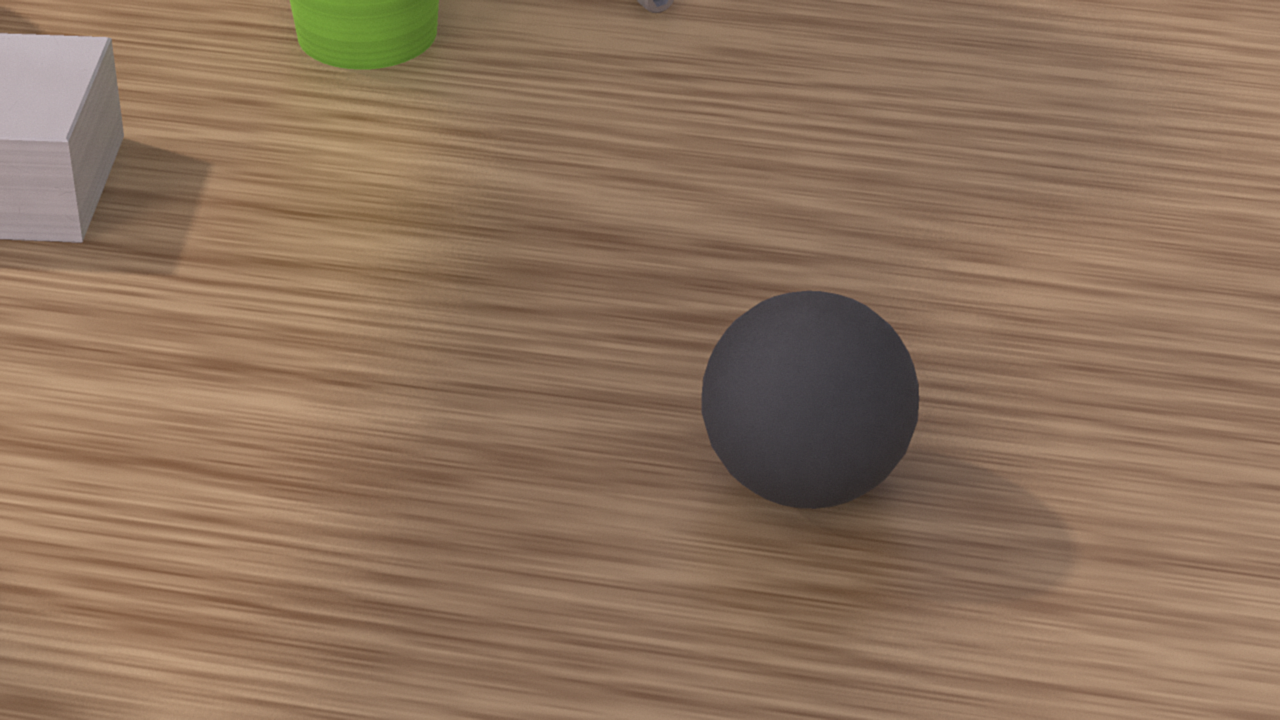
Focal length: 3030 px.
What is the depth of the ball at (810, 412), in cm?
78.2
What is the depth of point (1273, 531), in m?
0.789
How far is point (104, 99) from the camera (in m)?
0.916
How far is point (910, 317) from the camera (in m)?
0.865
